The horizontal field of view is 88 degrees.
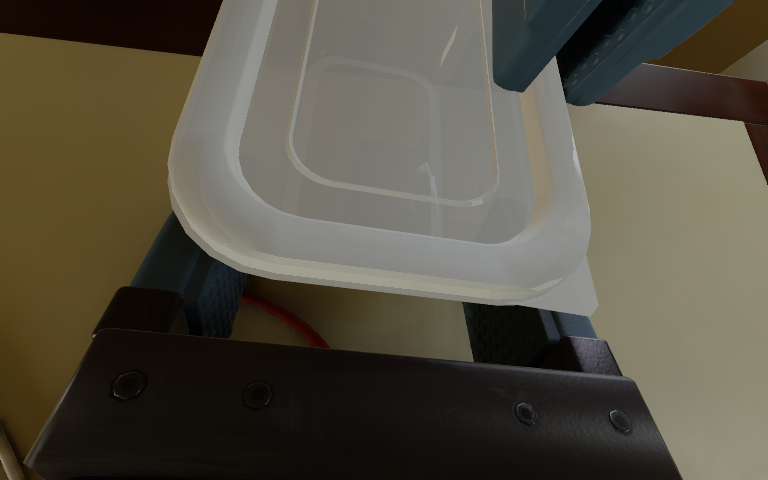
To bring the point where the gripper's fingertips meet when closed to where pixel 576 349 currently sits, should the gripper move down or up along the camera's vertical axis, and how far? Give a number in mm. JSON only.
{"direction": "down", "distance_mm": 29}

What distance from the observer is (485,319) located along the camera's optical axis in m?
0.120

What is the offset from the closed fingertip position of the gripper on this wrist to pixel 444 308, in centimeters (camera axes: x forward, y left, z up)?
(2.0, -2.8, -3.2)

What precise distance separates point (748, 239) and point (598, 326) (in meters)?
0.106

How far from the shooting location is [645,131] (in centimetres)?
20.6

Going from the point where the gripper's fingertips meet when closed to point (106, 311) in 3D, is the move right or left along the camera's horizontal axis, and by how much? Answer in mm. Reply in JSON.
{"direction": "left", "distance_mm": 43}

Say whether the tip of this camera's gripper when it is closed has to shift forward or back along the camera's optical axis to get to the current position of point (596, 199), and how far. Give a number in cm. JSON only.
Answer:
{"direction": "forward", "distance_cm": 5.4}

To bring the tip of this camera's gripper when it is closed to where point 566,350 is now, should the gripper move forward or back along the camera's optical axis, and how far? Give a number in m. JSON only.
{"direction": "back", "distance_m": 0.046}

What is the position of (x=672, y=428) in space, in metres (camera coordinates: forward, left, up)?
(0.156, -0.114, -0.075)

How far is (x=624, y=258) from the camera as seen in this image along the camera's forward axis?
178mm

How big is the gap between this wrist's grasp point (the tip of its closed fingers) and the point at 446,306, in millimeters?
47

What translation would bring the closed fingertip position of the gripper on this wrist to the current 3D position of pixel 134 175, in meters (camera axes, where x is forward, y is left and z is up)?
(0.011, 0.085, 0.017)

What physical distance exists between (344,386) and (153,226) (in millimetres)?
109

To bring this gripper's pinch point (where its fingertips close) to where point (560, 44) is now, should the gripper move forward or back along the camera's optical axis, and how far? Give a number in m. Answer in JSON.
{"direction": "back", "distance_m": 0.033}

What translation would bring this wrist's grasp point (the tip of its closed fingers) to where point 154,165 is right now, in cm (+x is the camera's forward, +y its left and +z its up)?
(1.3, 7.9, 2.1)

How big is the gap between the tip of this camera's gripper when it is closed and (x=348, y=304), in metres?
0.033

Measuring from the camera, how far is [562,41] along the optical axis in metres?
0.097

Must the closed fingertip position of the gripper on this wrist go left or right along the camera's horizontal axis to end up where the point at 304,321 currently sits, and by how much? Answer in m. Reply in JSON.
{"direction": "left", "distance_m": 0.023}

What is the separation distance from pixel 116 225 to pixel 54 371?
0.048 meters

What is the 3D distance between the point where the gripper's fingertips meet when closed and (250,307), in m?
0.051
